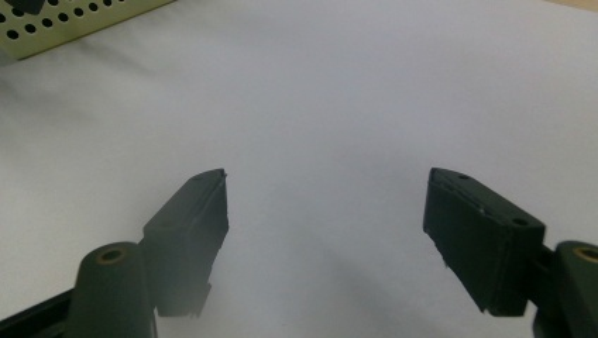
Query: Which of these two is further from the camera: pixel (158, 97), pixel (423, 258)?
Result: Pixel (158, 97), by depth.
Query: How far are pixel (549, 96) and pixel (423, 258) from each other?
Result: It's about 6.5 inches.
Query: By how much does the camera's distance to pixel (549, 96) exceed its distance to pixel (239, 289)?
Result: Around 2.9 inches, I think.
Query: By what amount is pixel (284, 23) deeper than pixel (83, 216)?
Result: About 5.5 inches further away.
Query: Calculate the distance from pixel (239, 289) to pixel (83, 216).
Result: Just about 4.1 inches.
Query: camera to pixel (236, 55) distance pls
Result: Maybe 11.0 inches.
